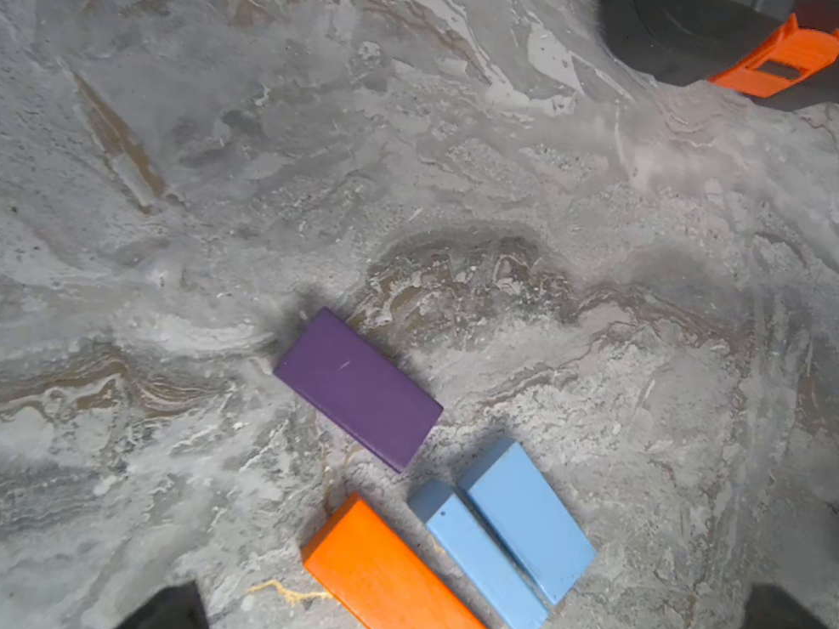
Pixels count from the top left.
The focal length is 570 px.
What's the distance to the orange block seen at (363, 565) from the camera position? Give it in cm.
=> 20.7
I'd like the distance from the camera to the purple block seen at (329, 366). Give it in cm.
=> 20.9
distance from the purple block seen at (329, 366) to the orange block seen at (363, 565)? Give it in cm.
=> 6.9
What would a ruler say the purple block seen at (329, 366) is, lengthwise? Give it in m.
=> 0.059
